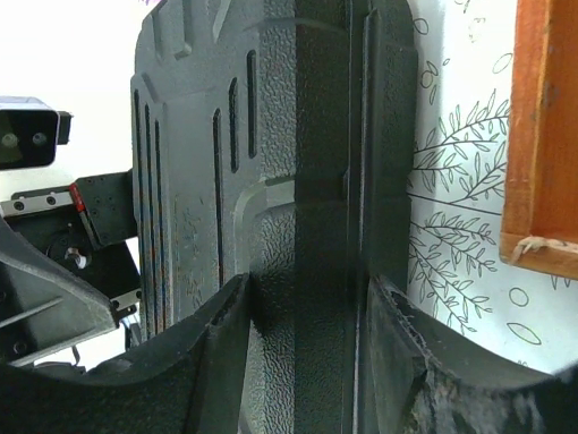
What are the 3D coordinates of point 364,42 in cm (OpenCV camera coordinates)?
(2.2, -5.1, 12.9)

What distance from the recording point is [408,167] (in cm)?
15.8

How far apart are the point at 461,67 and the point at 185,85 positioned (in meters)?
0.104

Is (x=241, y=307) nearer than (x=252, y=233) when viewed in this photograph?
Yes

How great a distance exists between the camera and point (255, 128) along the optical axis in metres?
0.136

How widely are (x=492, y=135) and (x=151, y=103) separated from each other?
0.151m

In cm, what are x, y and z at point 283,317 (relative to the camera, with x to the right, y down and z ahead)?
(-0.1, 3.0, 13.1)

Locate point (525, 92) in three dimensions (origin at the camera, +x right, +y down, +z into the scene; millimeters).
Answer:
(44, -23, 80)

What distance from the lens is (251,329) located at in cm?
11.4

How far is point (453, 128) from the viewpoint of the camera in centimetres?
15.1

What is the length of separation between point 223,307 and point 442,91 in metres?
0.106

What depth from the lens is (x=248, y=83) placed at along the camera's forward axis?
0.135m

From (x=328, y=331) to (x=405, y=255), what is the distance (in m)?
0.045

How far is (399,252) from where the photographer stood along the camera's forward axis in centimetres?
15.6

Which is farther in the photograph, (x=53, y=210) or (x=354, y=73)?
(x=53, y=210)

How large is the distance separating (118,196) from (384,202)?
239 millimetres

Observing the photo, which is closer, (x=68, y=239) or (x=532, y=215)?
(x=532, y=215)

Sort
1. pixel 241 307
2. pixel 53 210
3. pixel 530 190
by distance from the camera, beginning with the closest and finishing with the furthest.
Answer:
pixel 530 190
pixel 241 307
pixel 53 210

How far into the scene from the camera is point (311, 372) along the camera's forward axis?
0.134 meters

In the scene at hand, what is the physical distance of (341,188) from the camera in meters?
0.131

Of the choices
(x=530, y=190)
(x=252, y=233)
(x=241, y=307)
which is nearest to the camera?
(x=530, y=190)

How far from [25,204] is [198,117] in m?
0.177

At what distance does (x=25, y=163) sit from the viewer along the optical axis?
302mm
